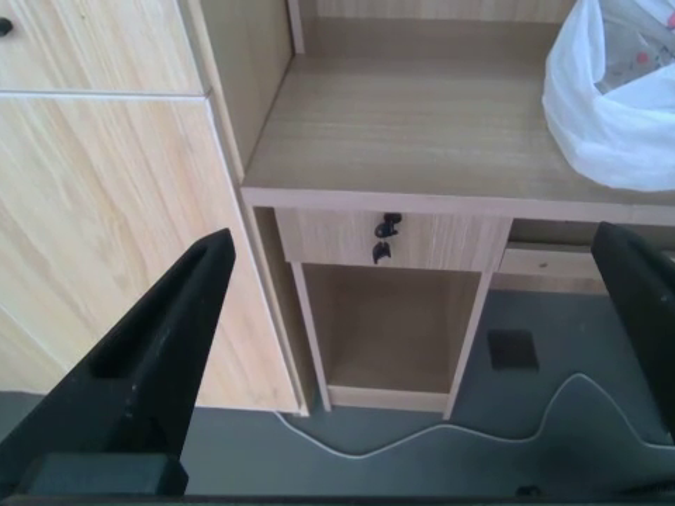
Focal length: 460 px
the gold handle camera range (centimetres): No gold handle in this image
bag pixel: (657, 92)
farthest of the spot at pixel (542, 198) and the spot at pixel (349, 367): spot at pixel (349, 367)
lens-to-spot at pixel (509, 239) distance (centimetres): 54.7
